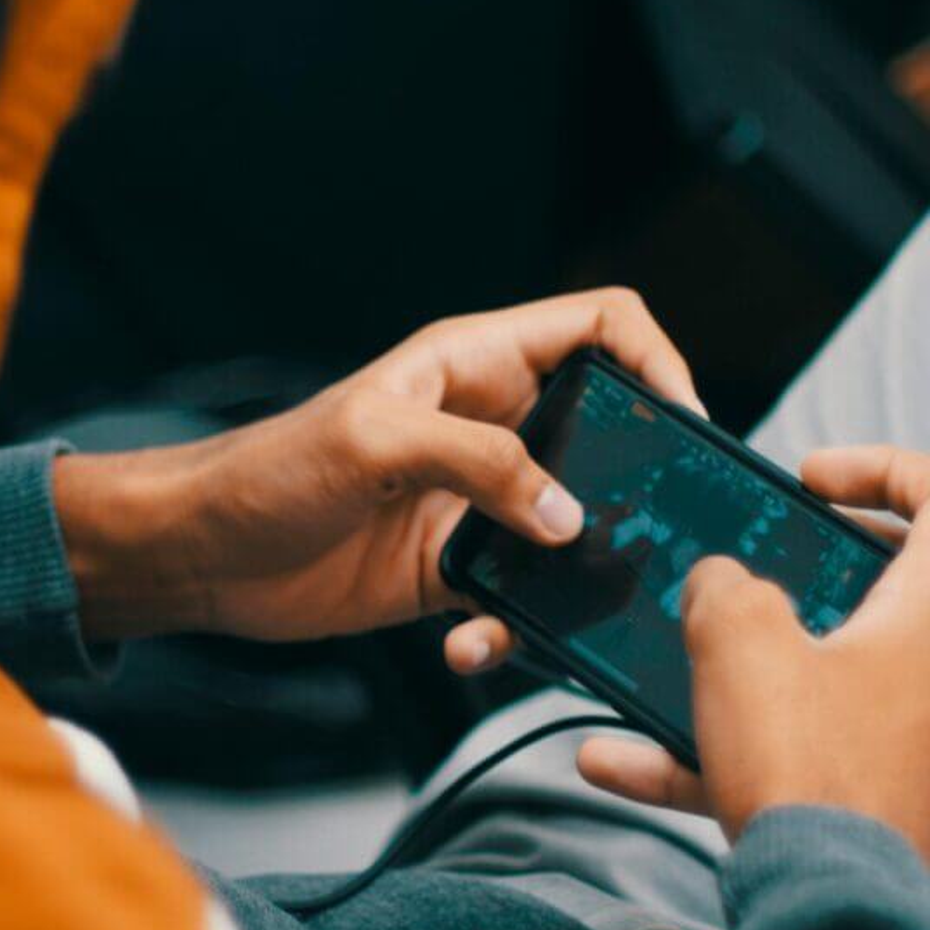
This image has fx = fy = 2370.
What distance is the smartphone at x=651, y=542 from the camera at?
I'd say 75.9 cm.
